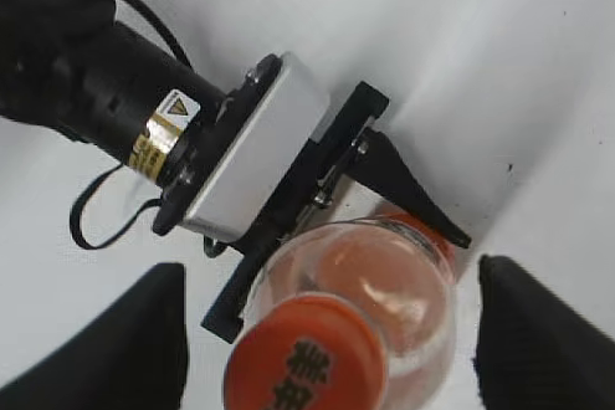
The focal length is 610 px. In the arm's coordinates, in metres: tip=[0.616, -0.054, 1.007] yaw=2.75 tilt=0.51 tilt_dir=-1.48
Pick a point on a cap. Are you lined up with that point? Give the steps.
Cap: pixel (303, 398)
Spot straight below the gripper: (332, 310)
Error right in the image ≈ -0.002 m
Error up in the image ≈ -0.013 m
Image right, in the arm's axes = (cos(yaw), sin(yaw)) = (cos(2.75), sin(2.75)) = (-0.924, 0.382)
Image up, in the arm's axes = (-sin(yaw), cos(yaw)) = (-0.382, -0.924)
Move = error right × image right + error up × image up = -0.002 × (-0.924, 0.382) + (-0.013) × (-0.382, -0.924) = (0.007, 0.011) m
New position = tip + move = (0.616, -0.054) + (0.007, 0.011) = (0.623, -0.043) m
Distance to move = √(0.007² + 0.011²) = 0.013 m
Lined up (within 0.02 m)? 0.013 < 0.02, so yes
